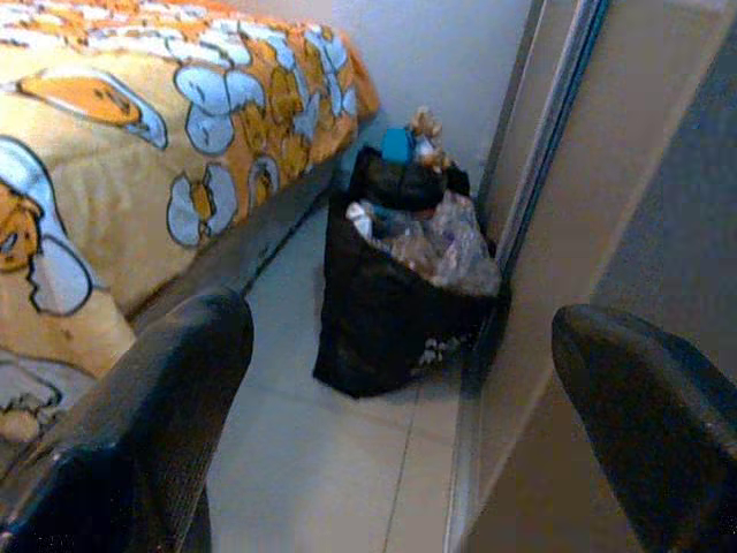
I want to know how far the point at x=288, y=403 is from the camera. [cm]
about 97.9 cm
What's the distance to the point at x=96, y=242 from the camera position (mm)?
about 617 mm
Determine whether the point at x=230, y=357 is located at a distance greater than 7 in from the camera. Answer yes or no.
no
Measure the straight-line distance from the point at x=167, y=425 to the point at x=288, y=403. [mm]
about 958 mm
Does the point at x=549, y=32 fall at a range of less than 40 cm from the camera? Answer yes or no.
no
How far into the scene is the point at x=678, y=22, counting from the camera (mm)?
about 471 mm
